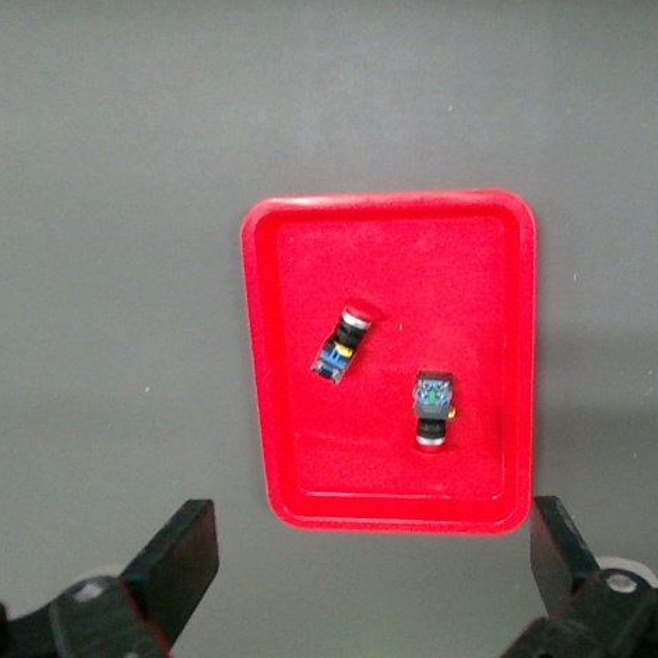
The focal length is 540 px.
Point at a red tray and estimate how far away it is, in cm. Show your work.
Pixel: (437, 266)
Endpoints: (388, 193), (388, 530)
Apparent size = 530 − 193 = 337 px
Real size ≈ 33.5 cm
Distance = focal length × real size ÷ apparent size = 540 × 33.5 ÷ 337 = 53.7 cm
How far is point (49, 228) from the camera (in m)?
0.54
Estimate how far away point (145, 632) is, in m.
0.09
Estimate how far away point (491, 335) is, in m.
0.52
